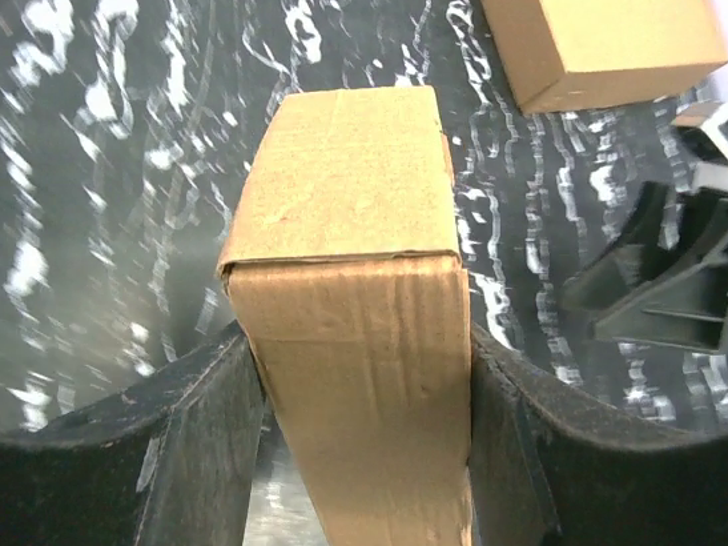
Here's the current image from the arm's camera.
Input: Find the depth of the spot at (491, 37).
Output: 0.473 metres.
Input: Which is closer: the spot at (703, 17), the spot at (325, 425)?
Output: The spot at (325, 425).
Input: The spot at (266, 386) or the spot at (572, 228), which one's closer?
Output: The spot at (266, 386).
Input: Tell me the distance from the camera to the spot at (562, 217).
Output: 0.472 metres.
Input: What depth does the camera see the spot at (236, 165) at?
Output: 0.341 metres.
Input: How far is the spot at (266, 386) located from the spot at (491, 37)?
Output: 0.445 metres.
